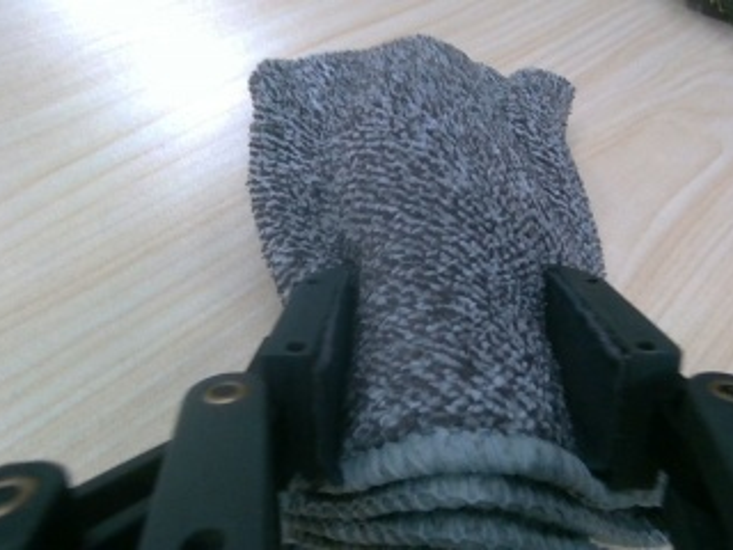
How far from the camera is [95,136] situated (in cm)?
17.1

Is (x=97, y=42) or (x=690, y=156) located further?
(x=97, y=42)

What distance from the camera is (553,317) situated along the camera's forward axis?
8.7cm

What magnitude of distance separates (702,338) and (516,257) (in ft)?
0.250

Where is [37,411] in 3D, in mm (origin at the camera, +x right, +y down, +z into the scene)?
(-77, 32, 121)

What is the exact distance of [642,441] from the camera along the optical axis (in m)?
0.068

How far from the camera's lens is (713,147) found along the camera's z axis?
173 millimetres

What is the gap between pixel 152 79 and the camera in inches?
7.38

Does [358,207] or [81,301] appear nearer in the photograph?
[358,207]

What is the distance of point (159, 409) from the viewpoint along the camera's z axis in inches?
4.77

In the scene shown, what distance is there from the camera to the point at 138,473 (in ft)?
0.208

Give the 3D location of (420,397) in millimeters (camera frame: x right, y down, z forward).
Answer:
(9, 19, 77)

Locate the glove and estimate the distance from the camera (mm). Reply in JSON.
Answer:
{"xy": [429, 344], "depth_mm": 82}

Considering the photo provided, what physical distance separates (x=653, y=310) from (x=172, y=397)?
130mm

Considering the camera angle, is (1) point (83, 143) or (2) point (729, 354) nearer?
(2) point (729, 354)

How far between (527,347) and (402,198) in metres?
0.038

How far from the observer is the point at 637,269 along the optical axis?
0.471 feet

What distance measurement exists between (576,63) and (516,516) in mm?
185
